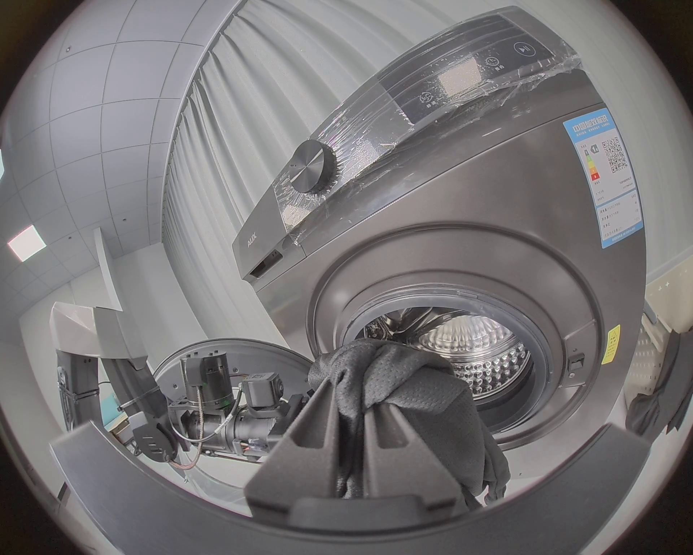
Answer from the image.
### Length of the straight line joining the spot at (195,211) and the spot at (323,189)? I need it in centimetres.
Roughly 198.4 centimetres in a straight line.

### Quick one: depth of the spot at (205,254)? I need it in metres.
The depth is 1.601 metres.

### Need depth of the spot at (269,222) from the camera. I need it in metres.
It's about 0.267 metres away.

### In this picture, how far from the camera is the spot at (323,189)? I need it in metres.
The spot at (323,189) sits about 0.192 metres away.

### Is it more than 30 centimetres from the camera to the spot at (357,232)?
nope

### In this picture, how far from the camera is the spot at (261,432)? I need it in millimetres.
That's 150 millimetres.

